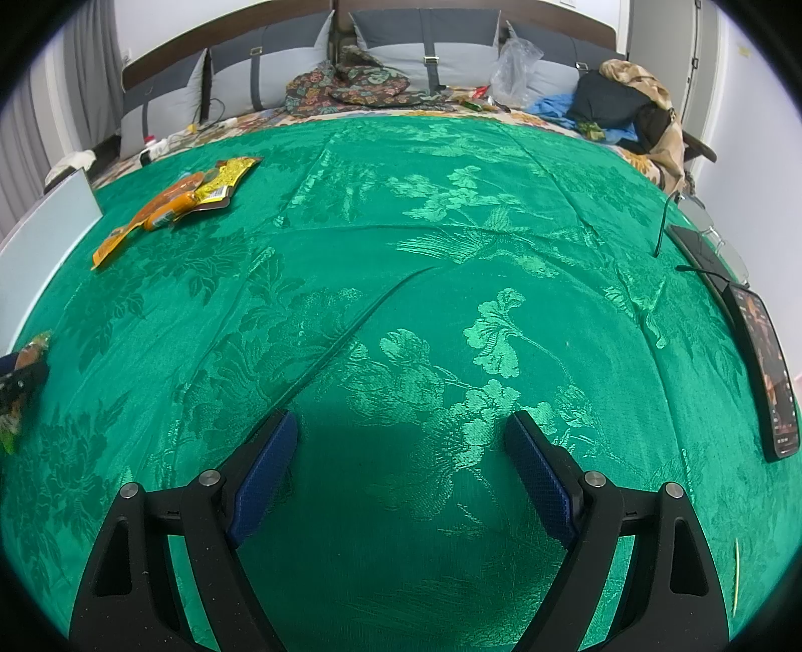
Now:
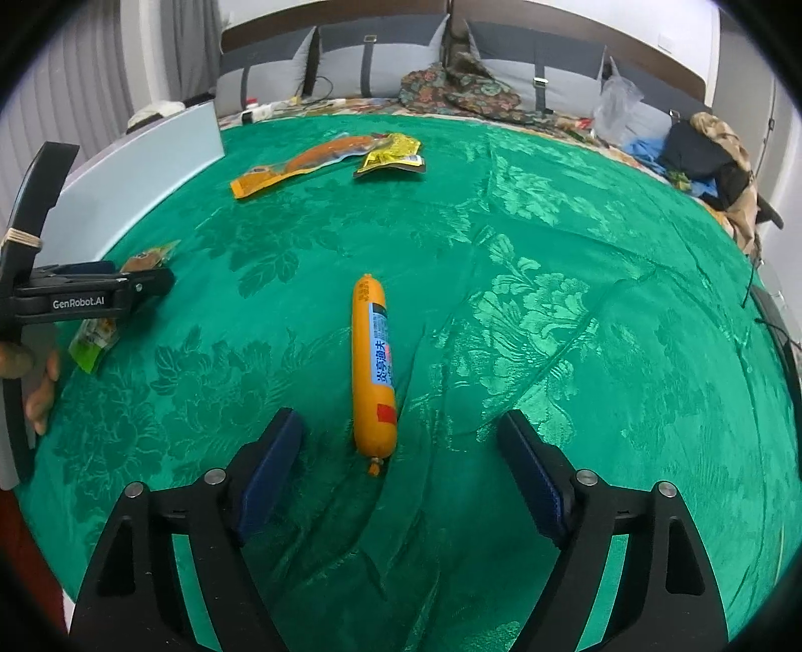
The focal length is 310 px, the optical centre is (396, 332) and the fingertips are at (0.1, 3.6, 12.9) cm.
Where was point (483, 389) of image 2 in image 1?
[203, 444]
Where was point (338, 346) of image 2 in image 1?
[123, 410]
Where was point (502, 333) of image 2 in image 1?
[233, 380]
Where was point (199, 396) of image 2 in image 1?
[60, 461]
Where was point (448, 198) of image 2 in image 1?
[246, 224]
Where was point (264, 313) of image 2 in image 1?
[89, 386]
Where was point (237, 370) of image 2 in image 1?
[75, 438]
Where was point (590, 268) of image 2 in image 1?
[374, 267]
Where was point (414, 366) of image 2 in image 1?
[161, 424]
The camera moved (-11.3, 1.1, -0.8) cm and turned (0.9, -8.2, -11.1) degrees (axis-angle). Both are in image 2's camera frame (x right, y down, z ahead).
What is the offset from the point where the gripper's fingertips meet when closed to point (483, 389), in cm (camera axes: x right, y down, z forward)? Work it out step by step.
In image 1: (203, 444)
Lens distortion: too large to triangulate
Depth ≈ 12.9 cm
Right of the camera ≈ 3.8 cm
Down from the camera ≈ 2.5 cm
From the fingertips = (right, down, depth) - fingertips = (3.8, 2.5, 12.9) - (0.1, 3.6, 12.9) = (3.7, -1.1, 0.0) cm
Between the fingers? maybe
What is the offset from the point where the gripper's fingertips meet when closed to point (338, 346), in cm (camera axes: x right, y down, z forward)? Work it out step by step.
In image 1: (123, 410)
Lens distortion: too large to triangulate
Depth ≈ 14.4 cm
Right of the camera = (x - centre x) × depth / focal length = (338 - 396) × 14.4 / 310 = -2.7 cm
Down from the camera = (y - centre y) × depth / focal length = (346 - 332) × 14.4 / 310 = 0.7 cm
From the fingertips = (right, down, depth) - fingertips = (-2.7, 0.7, 14.4) - (0.1, 3.6, 12.9) = (-2.8, -2.9, 1.5) cm
Between the fingers? no
